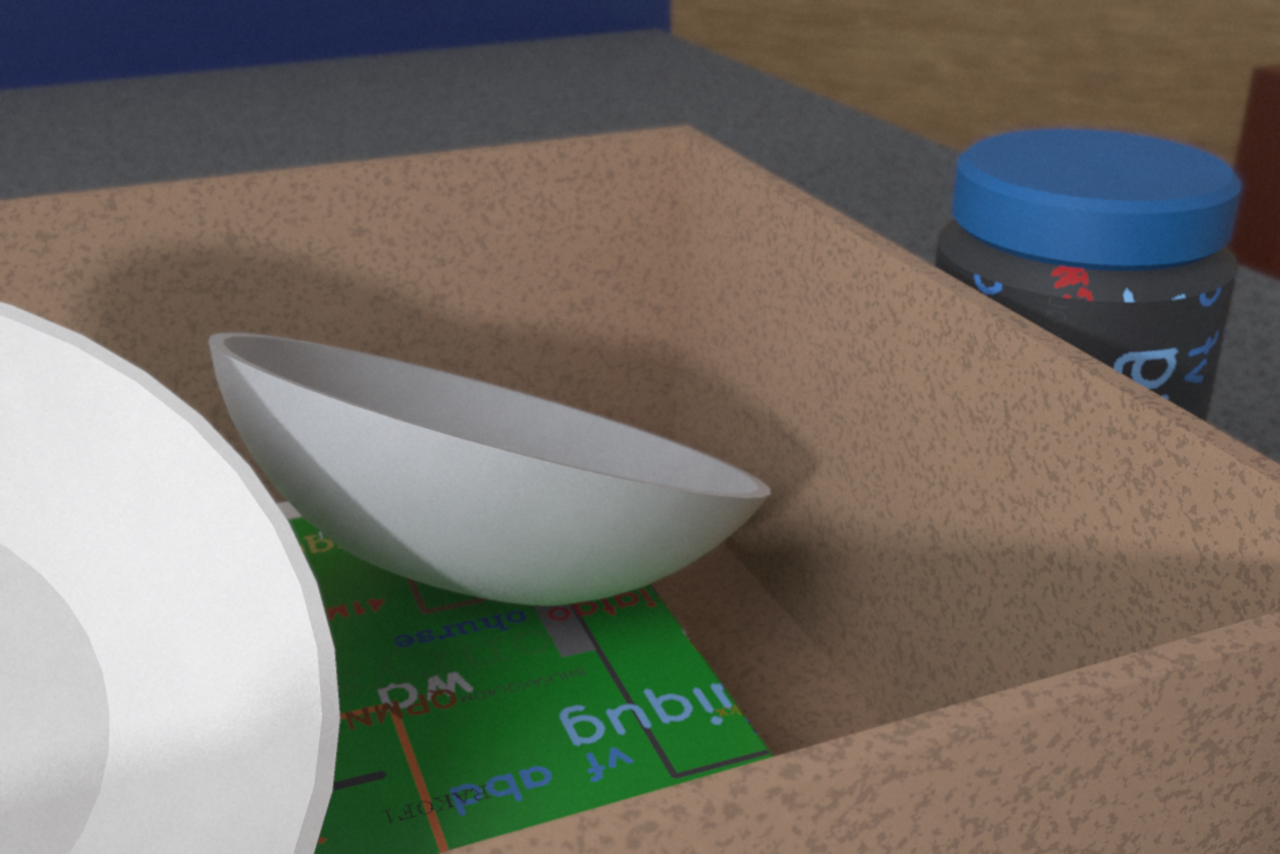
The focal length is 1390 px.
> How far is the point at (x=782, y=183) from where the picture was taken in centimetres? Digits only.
35.2
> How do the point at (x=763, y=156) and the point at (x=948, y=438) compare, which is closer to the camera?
point at (x=948, y=438)
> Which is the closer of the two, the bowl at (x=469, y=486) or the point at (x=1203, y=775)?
point at (x=1203, y=775)
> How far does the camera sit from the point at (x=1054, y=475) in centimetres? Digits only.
26.5
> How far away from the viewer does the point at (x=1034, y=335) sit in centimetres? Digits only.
26.5
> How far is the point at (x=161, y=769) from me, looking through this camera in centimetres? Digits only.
22.6
